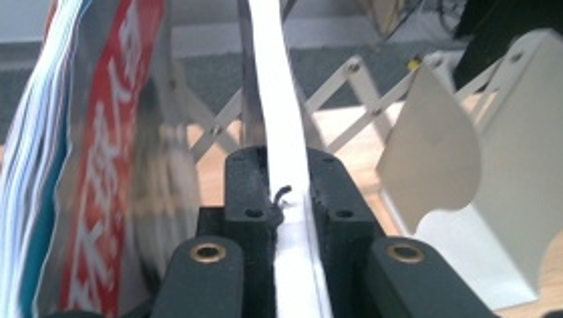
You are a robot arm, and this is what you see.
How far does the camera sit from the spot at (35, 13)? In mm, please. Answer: 1387
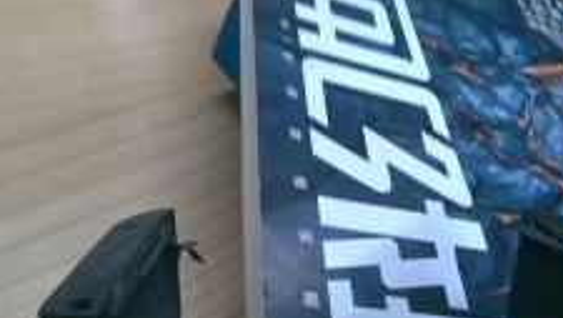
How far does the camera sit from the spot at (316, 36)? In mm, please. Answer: 144
